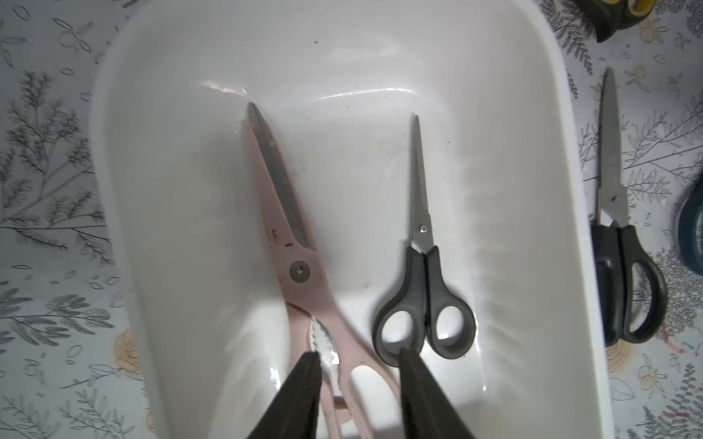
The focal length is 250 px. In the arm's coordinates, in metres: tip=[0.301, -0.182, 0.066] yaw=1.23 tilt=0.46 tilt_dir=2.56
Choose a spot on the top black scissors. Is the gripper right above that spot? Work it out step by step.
Top black scissors: pixel (618, 250)
Where the gripper would land: (345, 308)
Error right in the image ≈ 0.185 m
Error up in the image ≈ 0.029 m
Image right, in the arm's axes = (cos(yaw), sin(yaw)) = (cos(1.23), sin(1.23)) = (0.334, 0.942)
Image up, in the arm's axes = (-sin(yaw), cos(yaw)) = (-0.942, 0.334)
Move = error right × image right + error up × image up = 0.185 × (0.334, 0.942) + 0.029 × (-0.942, 0.334) = (0.034, 0.184) m
Goal = tip + move = (0.301, -0.182) + (0.034, 0.184) = (0.335, 0.002) m
Length of the move = √(0.034² + 0.184²) = 0.187 m
Lined up (within 0.02 m)? 0.187 ≥ 0.02, so no
